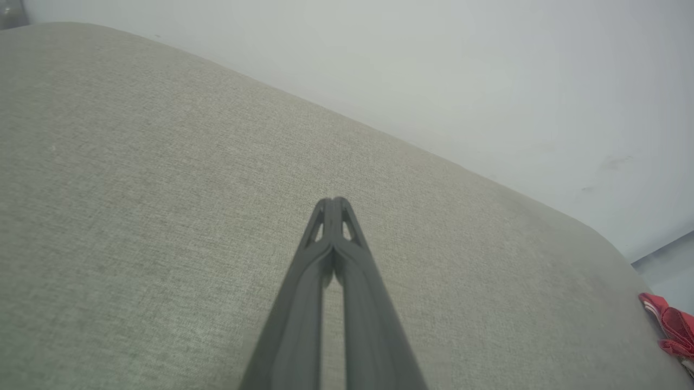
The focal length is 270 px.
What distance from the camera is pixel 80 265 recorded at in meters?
0.143

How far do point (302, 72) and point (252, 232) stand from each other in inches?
17.83

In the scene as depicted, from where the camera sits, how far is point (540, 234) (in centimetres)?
39.3

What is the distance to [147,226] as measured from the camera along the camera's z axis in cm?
17.2

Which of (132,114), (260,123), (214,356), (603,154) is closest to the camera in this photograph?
(214,356)

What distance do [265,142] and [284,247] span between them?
0.130 metres

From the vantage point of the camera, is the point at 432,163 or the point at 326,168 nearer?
the point at 326,168

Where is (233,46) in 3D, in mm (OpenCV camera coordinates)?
(-229, -282, 535)

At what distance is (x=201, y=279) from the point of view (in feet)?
0.538

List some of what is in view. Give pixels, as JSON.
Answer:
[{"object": "garment", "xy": [672, 328]}]

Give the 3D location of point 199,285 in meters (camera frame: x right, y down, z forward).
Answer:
(-0.090, 0.062, 0.161)

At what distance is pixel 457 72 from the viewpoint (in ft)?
1.800

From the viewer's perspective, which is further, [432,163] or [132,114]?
[432,163]

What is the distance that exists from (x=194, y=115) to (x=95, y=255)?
168 millimetres

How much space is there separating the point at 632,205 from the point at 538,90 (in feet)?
1.801

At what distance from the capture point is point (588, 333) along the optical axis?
278 mm

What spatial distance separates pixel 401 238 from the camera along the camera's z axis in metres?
0.260

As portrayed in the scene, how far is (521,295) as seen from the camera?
0.273m
